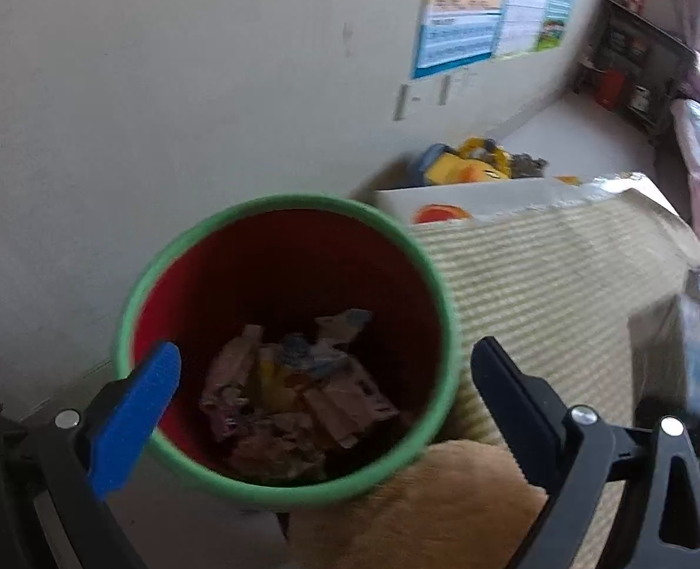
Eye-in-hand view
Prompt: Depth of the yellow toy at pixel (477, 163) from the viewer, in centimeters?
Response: Approximately 80.3 cm.

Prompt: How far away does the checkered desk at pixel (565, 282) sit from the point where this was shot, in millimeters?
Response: Around 316 mm.

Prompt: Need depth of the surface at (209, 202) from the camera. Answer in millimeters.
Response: It's roughly 506 mm from the lens.

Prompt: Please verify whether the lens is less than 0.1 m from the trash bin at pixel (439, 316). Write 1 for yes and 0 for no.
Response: 0

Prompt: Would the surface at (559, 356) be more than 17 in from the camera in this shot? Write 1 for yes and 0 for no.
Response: 0

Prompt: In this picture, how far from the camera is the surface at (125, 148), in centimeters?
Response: 34.4 cm.

